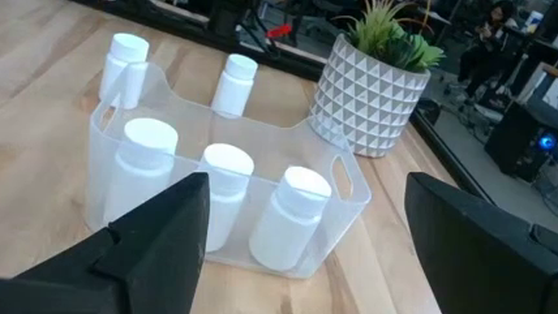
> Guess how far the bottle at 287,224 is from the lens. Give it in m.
Maybe 0.29 m.
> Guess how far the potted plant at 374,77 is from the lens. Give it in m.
Maybe 0.51 m.
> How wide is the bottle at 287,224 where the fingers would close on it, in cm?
4 cm wide.
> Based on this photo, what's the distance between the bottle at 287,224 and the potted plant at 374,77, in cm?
Approximately 28 cm.
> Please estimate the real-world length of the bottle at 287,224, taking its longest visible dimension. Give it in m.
Roughly 0.08 m.
